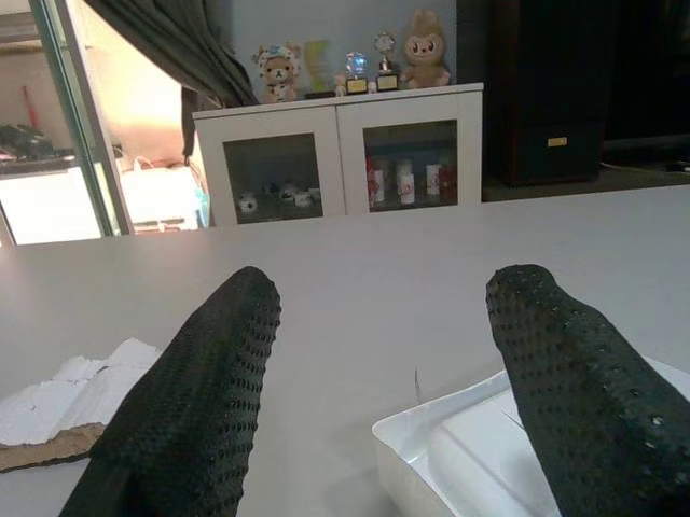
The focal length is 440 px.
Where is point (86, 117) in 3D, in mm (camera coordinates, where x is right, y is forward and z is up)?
(-751, 1236, 408)

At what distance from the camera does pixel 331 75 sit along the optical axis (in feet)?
3.796

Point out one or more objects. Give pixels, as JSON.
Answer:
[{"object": "white glass-fronted cabinet", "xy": [345, 157]}]

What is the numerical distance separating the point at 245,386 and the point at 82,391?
266 mm

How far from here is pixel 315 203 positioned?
1091 mm

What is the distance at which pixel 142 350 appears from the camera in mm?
314

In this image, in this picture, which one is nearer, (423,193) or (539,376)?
(539,376)

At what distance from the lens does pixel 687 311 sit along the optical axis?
11.89 inches

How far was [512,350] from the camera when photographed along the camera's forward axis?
0.091 meters

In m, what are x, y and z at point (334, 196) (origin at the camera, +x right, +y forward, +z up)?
(-0.032, 1.048, 0.151)

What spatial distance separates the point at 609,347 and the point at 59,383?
33.4 cm

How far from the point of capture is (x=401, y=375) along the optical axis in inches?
10.47

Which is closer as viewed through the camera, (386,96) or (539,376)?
(539,376)

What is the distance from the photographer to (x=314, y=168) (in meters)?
1.036

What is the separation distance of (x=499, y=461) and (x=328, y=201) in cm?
90.7

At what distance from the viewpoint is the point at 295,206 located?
1108 millimetres

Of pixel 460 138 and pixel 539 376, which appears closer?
pixel 539 376
